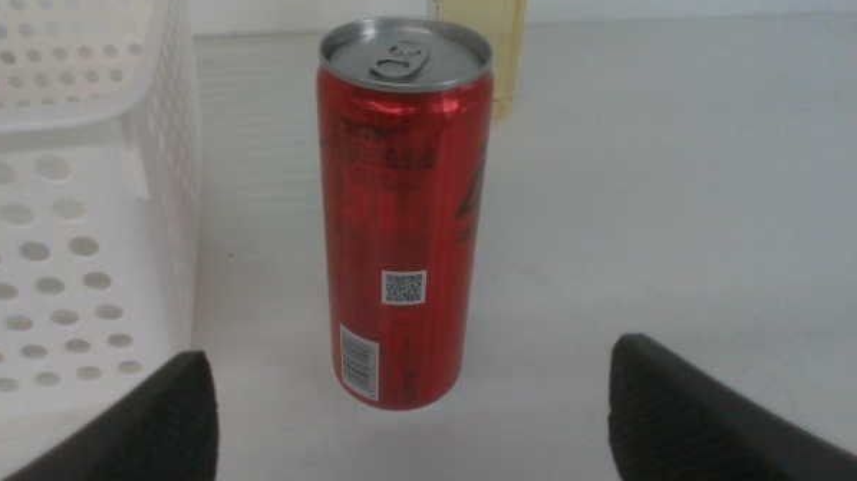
Operator: how much up/down does the arm need to go, in the gripper's frame, to face the yellow bottle seen at (484,15) straight on
Robot: 4.7 cm up
Operator: Camera-to-yellow bottle seen at (484,15) range?
Robot: approx. 42.1 cm
Operator: How far is the can seen at (406,223) in front of your fingers, counting only the direction they point?
Robot: approx. 8.7 cm
